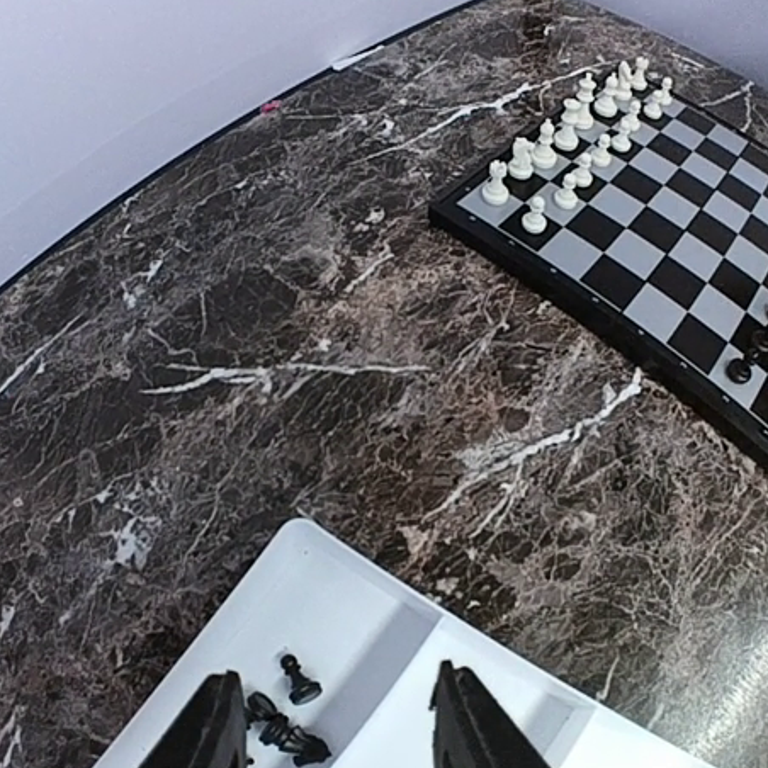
By how much, and which way, is the board near 688,233 off to the side of the gripper in cm? A rough figure will do.
Answer: Right 24 centimetres
Euclidean distance, fingertips → the small black pawn near 303,690 in cm? A rough figure will do.
Answer: 17 centimetres
What's the approach distance from the fingertips to the board near 688,233 in cm? A rough figure will do.
Answer: 28 centimetres
